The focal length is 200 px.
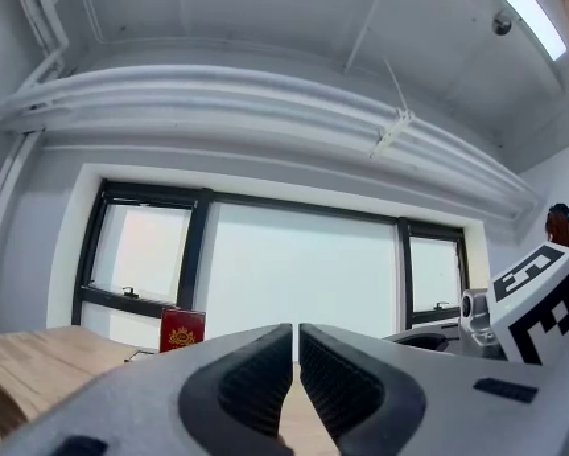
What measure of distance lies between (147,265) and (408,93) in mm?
2955

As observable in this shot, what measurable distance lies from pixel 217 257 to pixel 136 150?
3.123 ft

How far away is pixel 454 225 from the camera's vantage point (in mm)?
1643

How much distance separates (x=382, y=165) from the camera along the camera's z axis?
134.8 cm

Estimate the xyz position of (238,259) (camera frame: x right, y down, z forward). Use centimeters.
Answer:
(-33.1, 22.7, 140.1)

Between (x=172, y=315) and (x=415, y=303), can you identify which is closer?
(x=172, y=315)

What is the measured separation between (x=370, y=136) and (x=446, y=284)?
1.632 metres

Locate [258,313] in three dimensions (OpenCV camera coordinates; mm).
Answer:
(-186, 595, 1316)

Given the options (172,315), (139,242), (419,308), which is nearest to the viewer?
(172,315)

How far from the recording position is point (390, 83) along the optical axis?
171.8cm

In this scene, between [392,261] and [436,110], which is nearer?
[392,261]

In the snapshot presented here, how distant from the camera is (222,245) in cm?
141.3

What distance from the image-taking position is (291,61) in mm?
1553

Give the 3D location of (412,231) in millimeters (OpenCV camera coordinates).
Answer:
(1146, 36, 1593)

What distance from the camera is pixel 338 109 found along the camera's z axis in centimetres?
87.6

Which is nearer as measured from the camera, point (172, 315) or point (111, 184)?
point (172, 315)

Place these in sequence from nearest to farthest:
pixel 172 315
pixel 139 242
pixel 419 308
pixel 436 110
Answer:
pixel 172 315, pixel 139 242, pixel 419 308, pixel 436 110

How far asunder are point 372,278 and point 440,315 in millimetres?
826

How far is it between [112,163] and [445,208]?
2615 mm

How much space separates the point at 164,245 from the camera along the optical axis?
1350 millimetres

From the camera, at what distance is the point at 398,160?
120.7 centimetres

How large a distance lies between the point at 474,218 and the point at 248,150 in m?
2.132

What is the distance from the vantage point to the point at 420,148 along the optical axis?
109.8 cm
